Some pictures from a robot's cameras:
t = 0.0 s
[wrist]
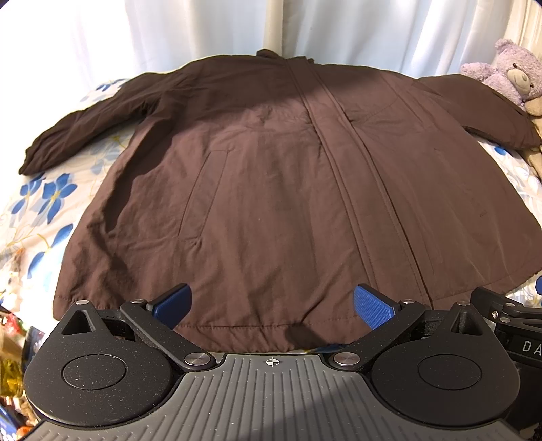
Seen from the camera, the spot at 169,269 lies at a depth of 0.217 m.
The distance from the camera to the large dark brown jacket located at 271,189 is 0.274 m.
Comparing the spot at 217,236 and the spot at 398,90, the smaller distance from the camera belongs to the spot at 217,236.
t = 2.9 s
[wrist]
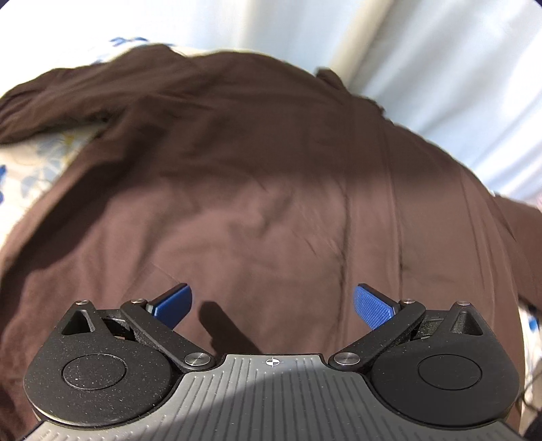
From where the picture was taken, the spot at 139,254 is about 0.168 m away.
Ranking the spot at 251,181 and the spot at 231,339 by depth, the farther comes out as the spot at 251,181.
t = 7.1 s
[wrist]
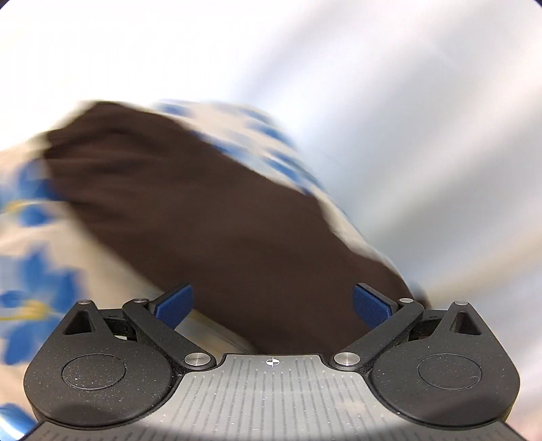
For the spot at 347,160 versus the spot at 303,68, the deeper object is the spot at 347,160.
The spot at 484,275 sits 0.420 m from the camera.
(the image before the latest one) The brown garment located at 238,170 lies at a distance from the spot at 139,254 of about 0.118 m.
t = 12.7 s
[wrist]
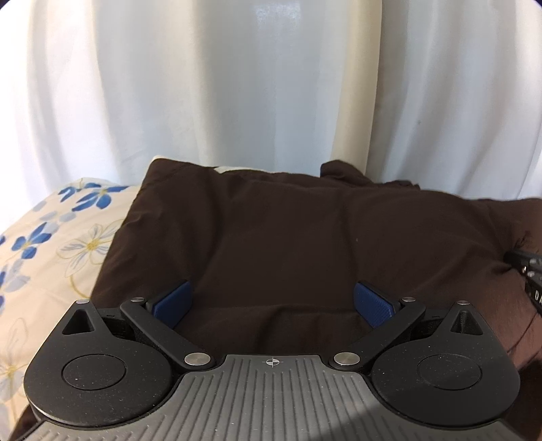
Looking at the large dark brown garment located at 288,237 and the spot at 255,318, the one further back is the large dark brown garment located at 288,237.
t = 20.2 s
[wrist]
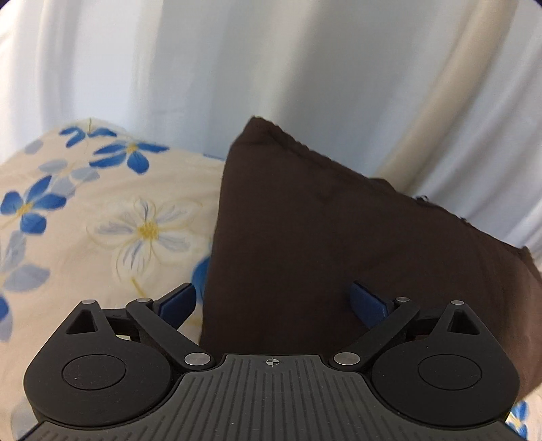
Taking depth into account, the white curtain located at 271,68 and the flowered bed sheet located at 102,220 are 0.287 m apart.
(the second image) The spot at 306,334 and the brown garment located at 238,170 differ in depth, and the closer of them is the spot at 306,334.
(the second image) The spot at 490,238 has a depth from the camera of 0.287 m.
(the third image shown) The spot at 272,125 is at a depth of 0.475 m.
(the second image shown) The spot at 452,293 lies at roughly 0.224 m from the camera.
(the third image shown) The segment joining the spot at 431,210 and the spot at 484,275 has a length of 0.215 m.
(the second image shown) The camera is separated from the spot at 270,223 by 0.213 m.
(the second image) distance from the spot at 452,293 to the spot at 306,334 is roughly 0.183 m
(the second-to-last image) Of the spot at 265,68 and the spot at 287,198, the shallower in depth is the spot at 287,198.
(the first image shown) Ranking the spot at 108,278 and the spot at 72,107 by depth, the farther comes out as the spot at 72,107.
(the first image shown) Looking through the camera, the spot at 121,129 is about 0.387 m away.
